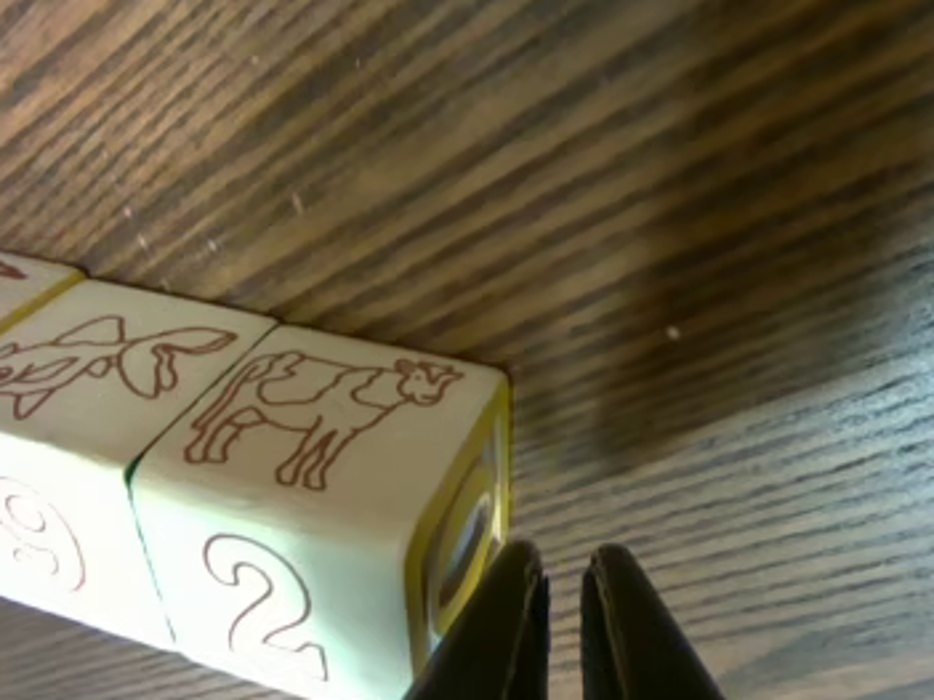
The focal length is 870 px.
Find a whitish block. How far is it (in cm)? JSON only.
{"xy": [320, 483], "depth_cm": 8.6}
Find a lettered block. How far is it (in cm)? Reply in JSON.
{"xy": [30, 427], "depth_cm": 9.1}
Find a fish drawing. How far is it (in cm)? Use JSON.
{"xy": [25, 373], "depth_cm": 9.8}
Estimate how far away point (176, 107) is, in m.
0.098
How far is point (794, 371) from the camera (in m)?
0.092
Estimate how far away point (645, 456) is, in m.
0.103
